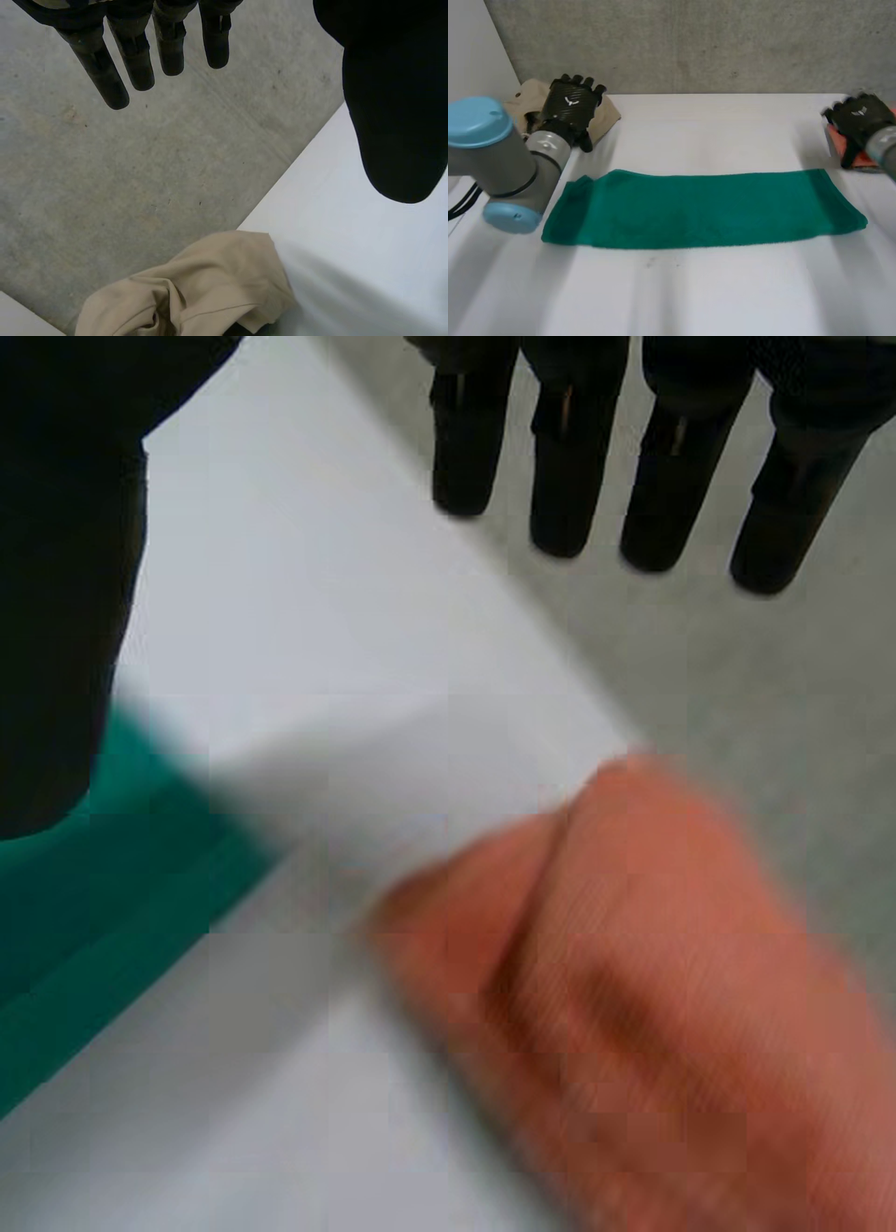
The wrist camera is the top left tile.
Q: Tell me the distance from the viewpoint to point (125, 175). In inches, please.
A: Roughly 22 inches.
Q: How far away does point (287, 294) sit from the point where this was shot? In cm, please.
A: 27 centimetres, roughly.
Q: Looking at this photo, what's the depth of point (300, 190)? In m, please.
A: It's about 0.51 metres away.
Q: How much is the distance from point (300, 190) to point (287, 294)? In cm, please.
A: Best guess: 27 centimetres.
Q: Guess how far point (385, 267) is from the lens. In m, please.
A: That's 0.25 metres.
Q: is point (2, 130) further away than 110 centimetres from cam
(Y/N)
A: N
